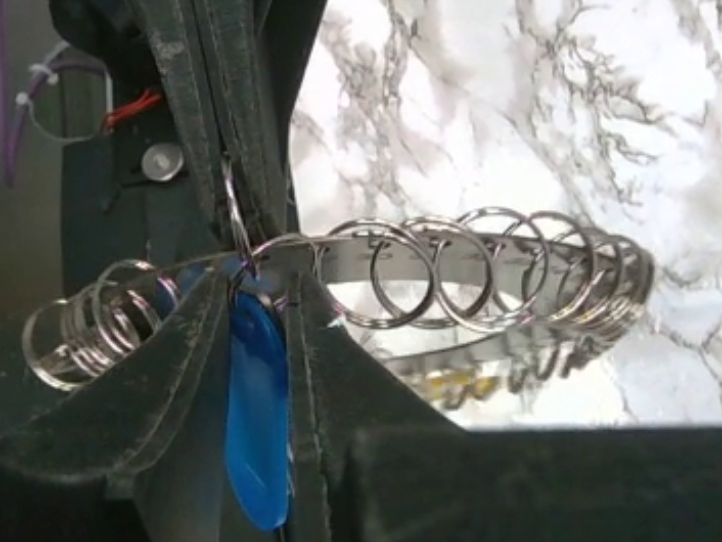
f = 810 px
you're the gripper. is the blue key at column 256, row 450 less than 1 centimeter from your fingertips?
no

